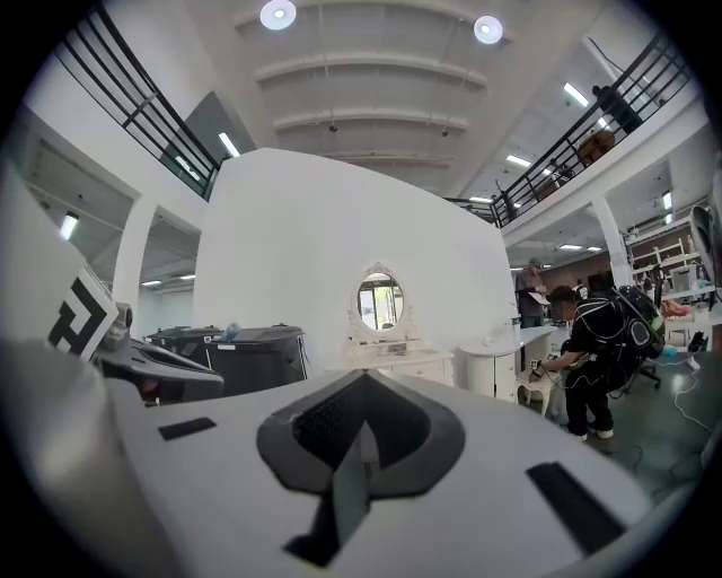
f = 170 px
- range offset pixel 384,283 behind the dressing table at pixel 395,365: 52 cm.
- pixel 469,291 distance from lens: 171 cm.
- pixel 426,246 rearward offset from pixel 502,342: 52 cm.
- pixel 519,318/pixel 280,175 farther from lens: Pixel 280,175.
